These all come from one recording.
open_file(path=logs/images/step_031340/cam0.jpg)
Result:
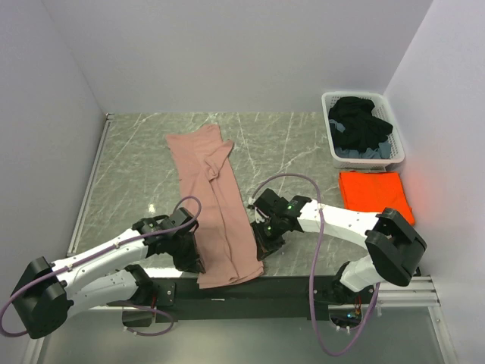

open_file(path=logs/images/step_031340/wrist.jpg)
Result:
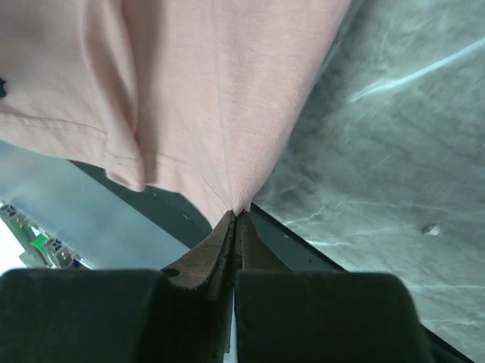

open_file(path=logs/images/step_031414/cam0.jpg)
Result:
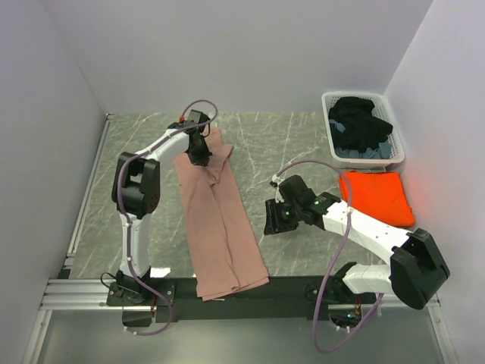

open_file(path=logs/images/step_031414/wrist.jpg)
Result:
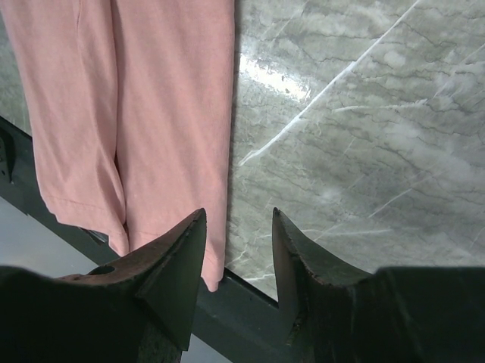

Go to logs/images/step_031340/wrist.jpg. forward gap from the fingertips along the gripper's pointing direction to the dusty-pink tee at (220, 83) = 4.4 cm.
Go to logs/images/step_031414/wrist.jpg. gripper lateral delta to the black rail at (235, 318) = Left by 0.8 cm.
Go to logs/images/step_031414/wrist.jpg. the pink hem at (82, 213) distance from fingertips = 23.6 cm.
